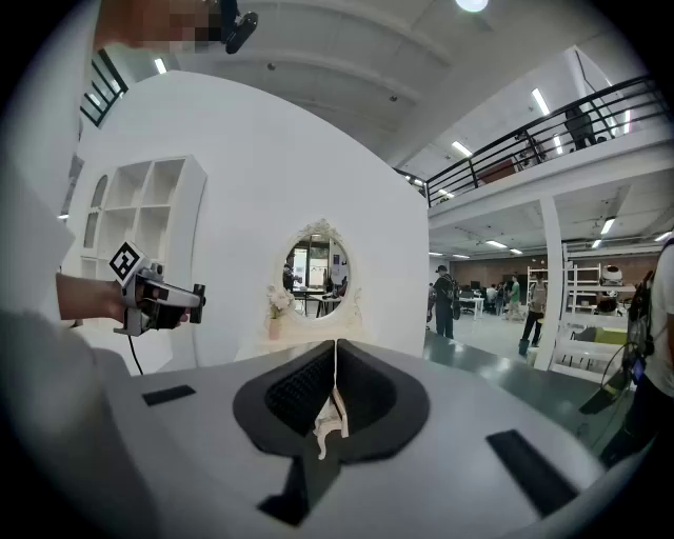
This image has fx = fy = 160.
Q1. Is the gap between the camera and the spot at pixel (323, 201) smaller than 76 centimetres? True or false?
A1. false

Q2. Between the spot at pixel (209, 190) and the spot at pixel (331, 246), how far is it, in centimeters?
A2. 91.6 centimetres

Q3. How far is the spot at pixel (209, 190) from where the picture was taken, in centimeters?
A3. It's about 81.5 centimetres away.

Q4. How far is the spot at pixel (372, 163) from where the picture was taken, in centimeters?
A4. That's 118.8 centimetres.

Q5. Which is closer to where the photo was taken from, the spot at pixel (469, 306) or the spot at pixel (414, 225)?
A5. The spot at pixel (414, 225) is nearer.

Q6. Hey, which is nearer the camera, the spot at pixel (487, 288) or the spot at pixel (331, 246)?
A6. The nearer one is the spot at pixel (331, 246).

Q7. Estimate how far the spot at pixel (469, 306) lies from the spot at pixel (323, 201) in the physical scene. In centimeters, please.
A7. Roughly 530.3 centimetres in a straight line.

